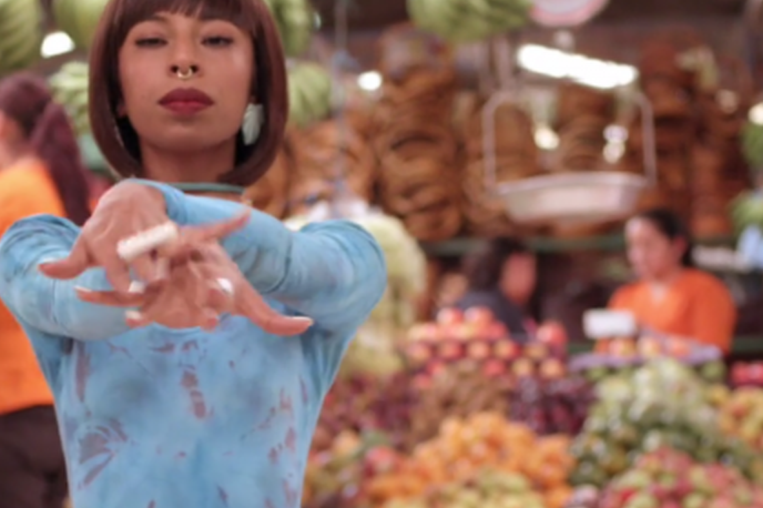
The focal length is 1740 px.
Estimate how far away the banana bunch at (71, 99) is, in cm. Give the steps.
Endpoints: (78, 60), (80, 135)
True size: about 26.6 cm
Size in the image = sqrt((80 - 78)^2 + (135 - 60)^2) = 75 px
Distance from the camera = focal length * true size / size in the image = 1740 * 26.6 / 75 = 617.1 cm
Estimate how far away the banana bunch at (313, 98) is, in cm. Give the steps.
Endpoints: (306, 60), (306, 128)
True size: about 25.4 cm
Size in the image = 128 - 60 = 68 px
Distance from the camera = focal length * true size / size in the image = 1740 * 25.4 / 68 = 649.9 cm
